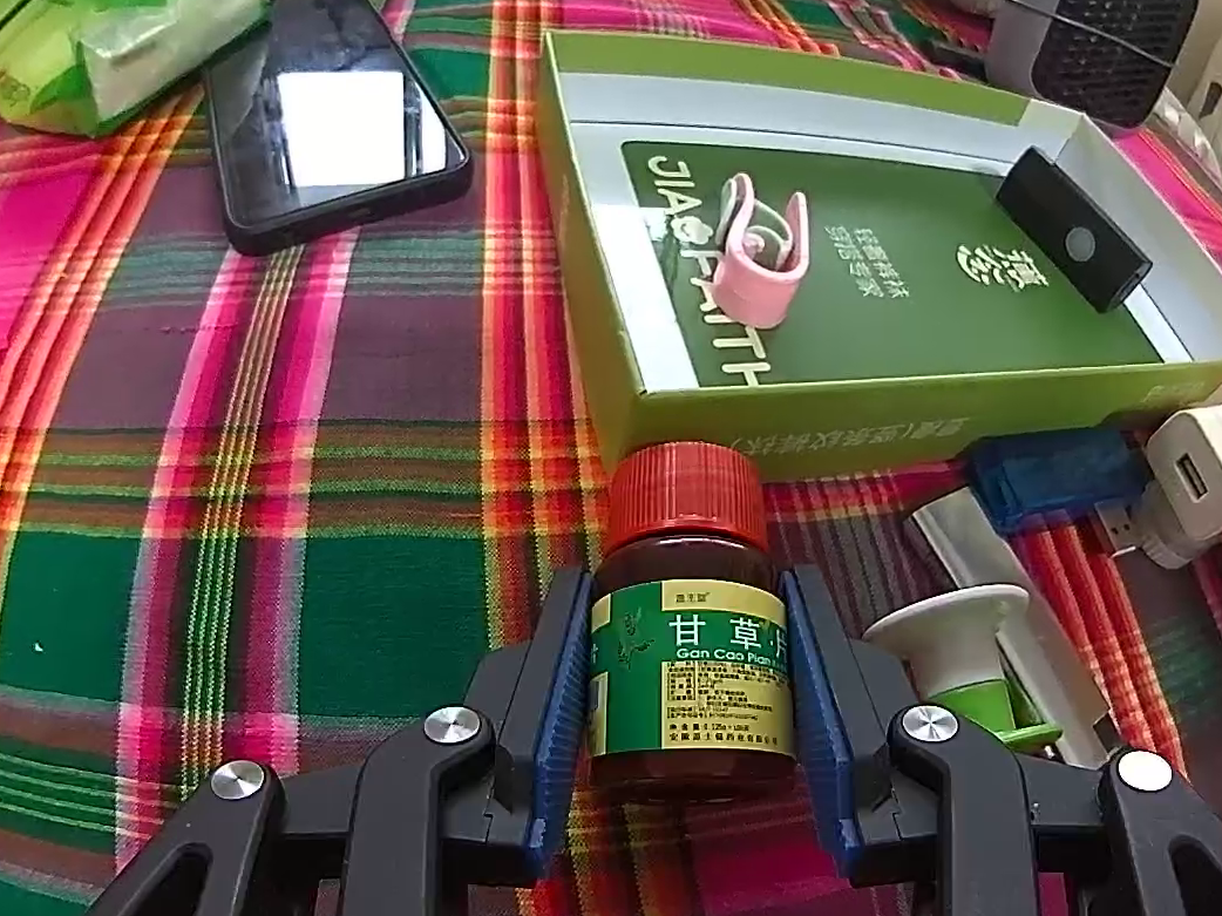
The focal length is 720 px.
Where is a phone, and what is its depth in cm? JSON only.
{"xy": [328, 123], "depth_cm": 19.4}
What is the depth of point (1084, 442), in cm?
17.1
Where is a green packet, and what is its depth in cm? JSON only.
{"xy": [120, 28], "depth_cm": 15.9}
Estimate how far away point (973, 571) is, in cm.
14.5
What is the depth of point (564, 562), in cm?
13.7
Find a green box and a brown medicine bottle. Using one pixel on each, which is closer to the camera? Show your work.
Green box: pixel (934, 330), depth ≈ 20.1 cm
Brown medicine bottle: pixel (693, 717), depth ≈ 8.9 cm
Comparison: 8.9 < 20.1
Answer: brown medicine bottle
